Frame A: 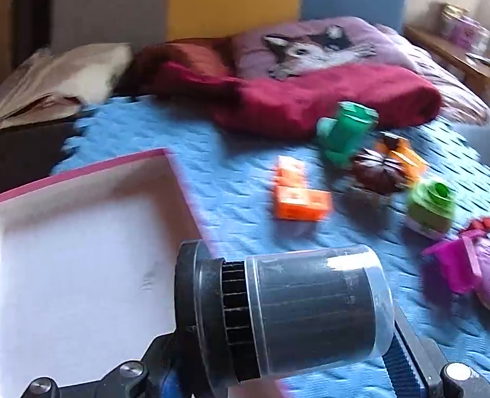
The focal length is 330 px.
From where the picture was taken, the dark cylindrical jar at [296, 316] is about 8.5 cm away.
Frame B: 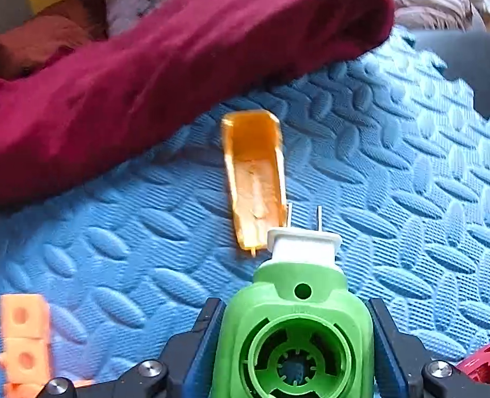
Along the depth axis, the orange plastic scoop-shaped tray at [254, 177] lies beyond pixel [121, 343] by 3.0 cm.
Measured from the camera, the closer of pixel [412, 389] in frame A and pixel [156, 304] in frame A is pixel [412, 389] in frame A.
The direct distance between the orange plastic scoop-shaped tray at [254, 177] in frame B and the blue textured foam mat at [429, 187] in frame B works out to 10.0 cm.
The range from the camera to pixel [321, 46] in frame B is 19.0 cm.
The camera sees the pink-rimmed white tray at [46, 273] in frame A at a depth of 22.5 cm.
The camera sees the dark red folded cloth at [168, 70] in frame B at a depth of 17.1 cm.
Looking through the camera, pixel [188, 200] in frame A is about 25.1 cm away.
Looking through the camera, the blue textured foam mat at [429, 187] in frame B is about 16.5 cm away.
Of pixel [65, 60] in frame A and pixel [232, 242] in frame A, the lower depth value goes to pixel [232, 242] in frame A.
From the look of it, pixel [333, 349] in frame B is 8.4 cm from the camera.
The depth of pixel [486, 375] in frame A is 17.1 cm.
